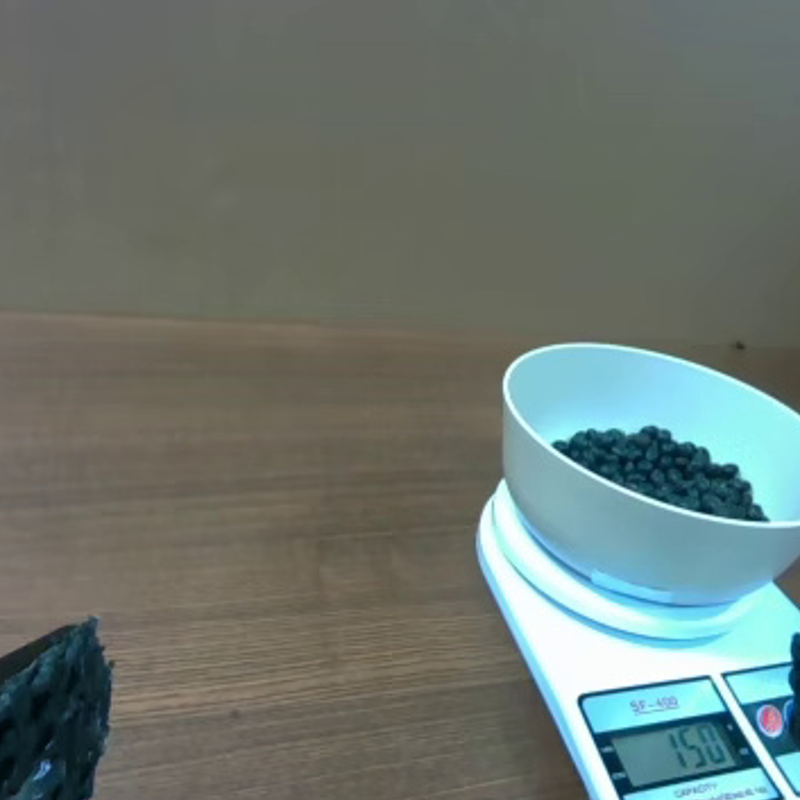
Q1. How far left or right should I steer the arm to line up with the round white bowl near x=662, y=554 (cm)? Answer in JSON. Use signs: + is right.
A1. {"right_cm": 7.9}

Q2. Need depth of the round white bowl near x=662, y=554 from the camera. Report lengths in cm. Answer in JSON.
A2. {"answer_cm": 29.4}

